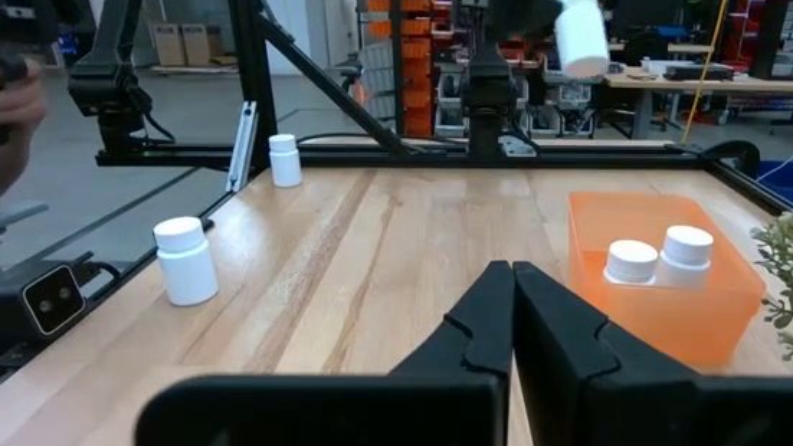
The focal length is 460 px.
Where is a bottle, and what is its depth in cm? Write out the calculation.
Location: (183, 255)
Edge pixels: (176, 219), (195, 304)
Size in pixels = √((195 - 176)² + (304 - 219)²) = 87 px
True size ≈ 7.2 cm
Depth = focal length × true size / size in pixels = 460 × 7.2 / 87 = 38.1 cm
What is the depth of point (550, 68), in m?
2.136
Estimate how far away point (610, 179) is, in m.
0.692
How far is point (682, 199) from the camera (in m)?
0.439
